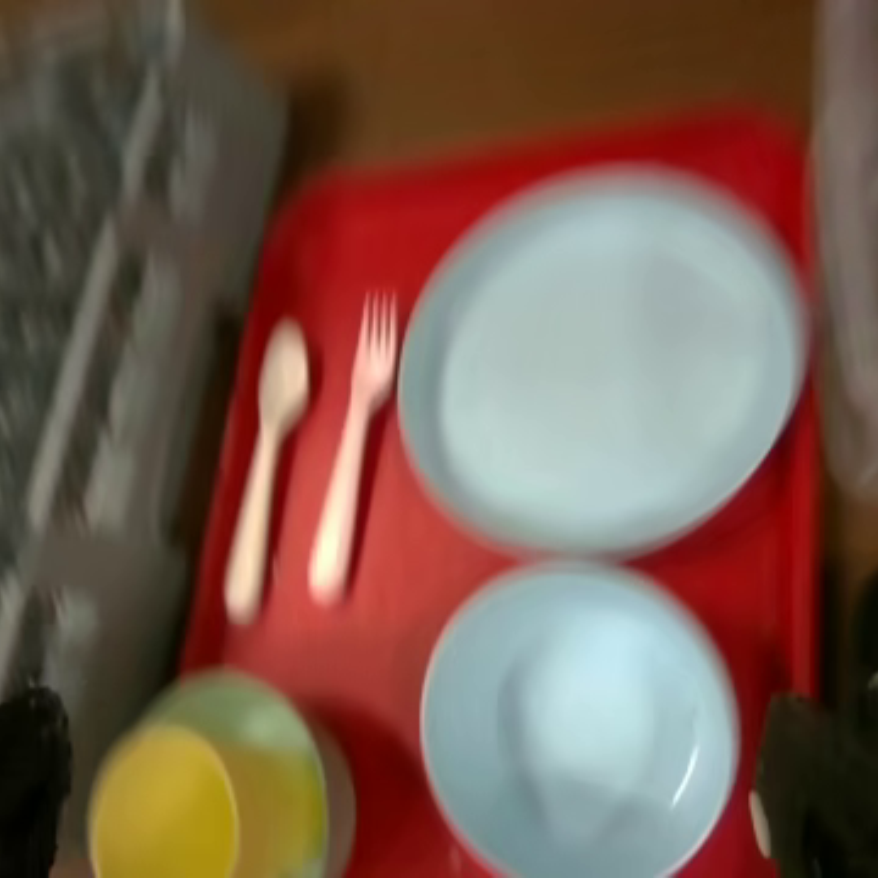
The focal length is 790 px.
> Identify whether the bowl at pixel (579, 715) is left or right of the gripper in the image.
right
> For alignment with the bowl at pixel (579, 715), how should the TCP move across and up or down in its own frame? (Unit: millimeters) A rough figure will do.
70 millimetres to the right, 179 millimetres down
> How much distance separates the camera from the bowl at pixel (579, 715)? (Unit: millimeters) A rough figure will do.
roughly 339 millimetres
